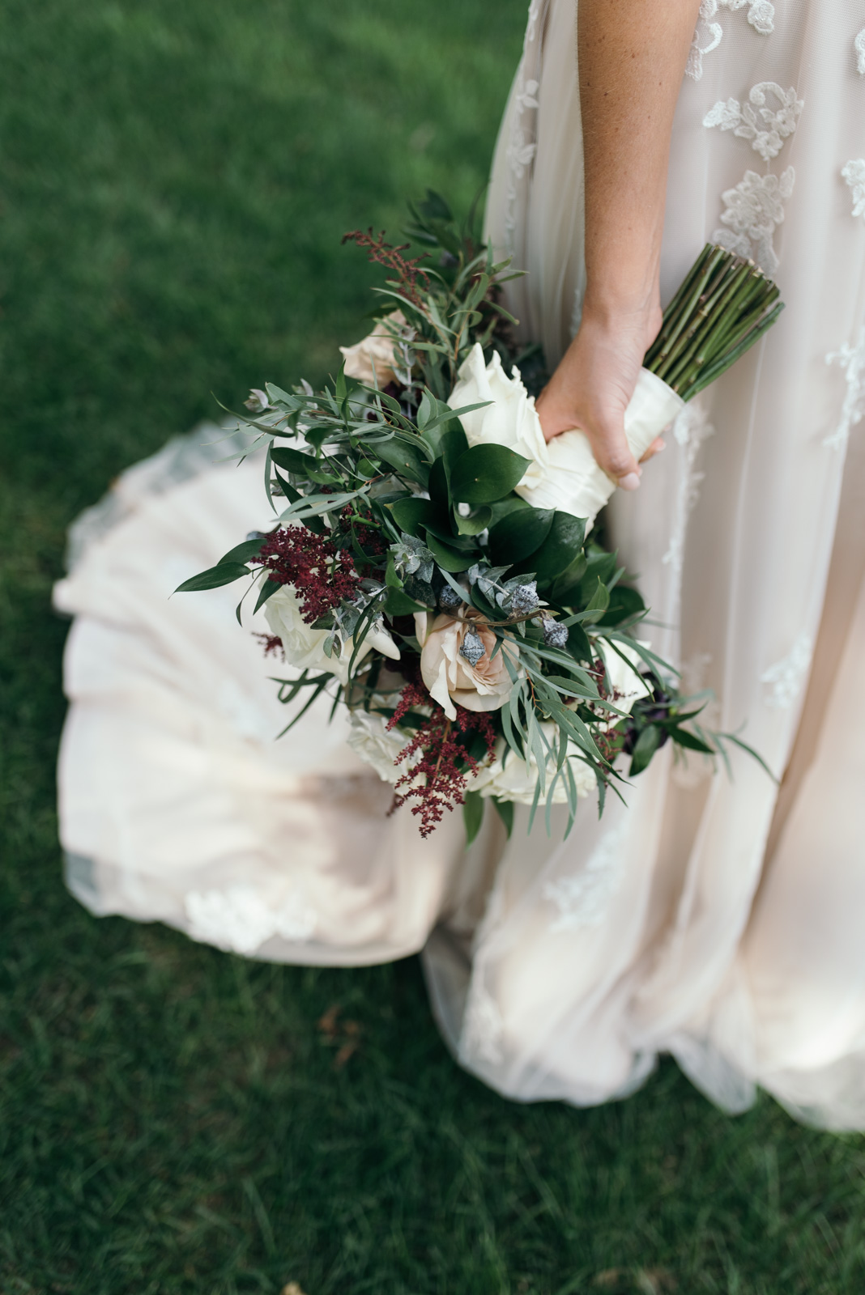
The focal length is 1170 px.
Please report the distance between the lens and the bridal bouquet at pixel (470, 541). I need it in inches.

30.0

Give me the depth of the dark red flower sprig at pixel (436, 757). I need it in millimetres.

763

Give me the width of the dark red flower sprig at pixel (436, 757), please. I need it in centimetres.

5.8

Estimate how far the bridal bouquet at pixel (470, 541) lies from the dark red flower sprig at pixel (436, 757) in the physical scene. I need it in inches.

5.6

